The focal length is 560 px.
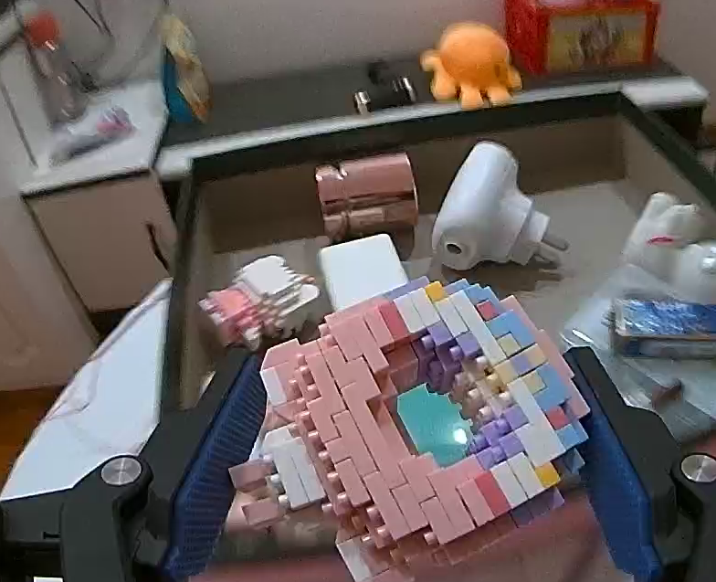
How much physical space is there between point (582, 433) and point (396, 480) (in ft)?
0.11

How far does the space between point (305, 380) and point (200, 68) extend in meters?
1.17

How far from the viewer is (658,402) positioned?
0.19 m

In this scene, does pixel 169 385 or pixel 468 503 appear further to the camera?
pixel 169 385

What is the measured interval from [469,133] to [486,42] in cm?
77.9

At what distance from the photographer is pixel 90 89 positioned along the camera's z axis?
1.19 meters

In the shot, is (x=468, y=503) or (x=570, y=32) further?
(x=570, y=32)

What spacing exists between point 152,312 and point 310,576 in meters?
0.19

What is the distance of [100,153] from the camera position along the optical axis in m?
1.01

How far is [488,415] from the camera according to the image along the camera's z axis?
3.97 inches

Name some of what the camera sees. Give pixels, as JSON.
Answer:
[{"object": "dark-rimmed glass box", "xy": [182, 288]}, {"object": "pastel brick-built model", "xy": [419, 416]}]

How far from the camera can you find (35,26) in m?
0.97

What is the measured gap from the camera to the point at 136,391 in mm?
271

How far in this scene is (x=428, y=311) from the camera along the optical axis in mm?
110

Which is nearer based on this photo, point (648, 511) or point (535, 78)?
point (648, 511)

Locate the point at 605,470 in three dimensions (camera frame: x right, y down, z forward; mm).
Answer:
(41, 32, 87)

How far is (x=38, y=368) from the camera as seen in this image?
1123 mm

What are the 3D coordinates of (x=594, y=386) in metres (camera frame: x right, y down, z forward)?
(0.044, 0.019, 0.099)
